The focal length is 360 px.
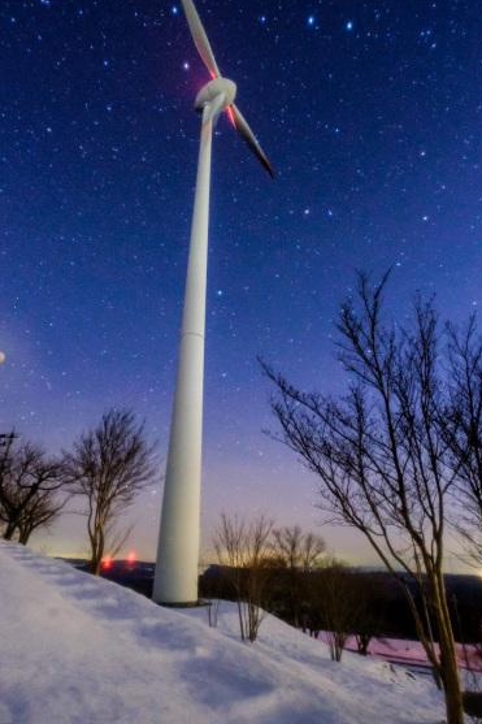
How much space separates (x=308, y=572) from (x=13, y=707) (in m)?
32.0

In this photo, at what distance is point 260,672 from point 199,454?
780 cm

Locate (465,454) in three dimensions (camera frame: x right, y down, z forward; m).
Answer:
(3.08, 1.23, 5.11)

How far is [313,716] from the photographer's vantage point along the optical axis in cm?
344

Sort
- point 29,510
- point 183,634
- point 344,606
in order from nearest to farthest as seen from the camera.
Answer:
point 183,634 → point 344,606 → point 29,510

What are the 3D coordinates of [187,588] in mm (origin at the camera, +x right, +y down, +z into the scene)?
(-1513, 6286, 10870)

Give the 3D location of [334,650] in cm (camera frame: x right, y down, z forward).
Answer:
(352, 1077, 1484)

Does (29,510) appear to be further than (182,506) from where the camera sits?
Yes

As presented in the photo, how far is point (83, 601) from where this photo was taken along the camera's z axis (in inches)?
230

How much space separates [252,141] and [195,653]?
68.6 feet

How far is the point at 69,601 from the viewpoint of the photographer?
5596mm

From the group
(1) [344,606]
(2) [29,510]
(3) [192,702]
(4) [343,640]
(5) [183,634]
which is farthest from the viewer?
(2) [29,510]

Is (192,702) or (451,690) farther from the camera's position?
(451,690)

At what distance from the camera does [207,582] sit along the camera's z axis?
43.7 m

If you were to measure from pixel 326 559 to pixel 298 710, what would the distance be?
31.2m

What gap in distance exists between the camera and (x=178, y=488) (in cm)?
1111

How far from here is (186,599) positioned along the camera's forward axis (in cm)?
1083

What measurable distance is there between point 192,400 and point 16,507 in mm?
18117

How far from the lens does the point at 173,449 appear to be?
1145 cm

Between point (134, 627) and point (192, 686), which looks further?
point (134, 627)

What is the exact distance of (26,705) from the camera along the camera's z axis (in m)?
2.56

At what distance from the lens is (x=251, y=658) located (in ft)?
14.6

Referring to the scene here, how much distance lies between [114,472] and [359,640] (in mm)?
25455
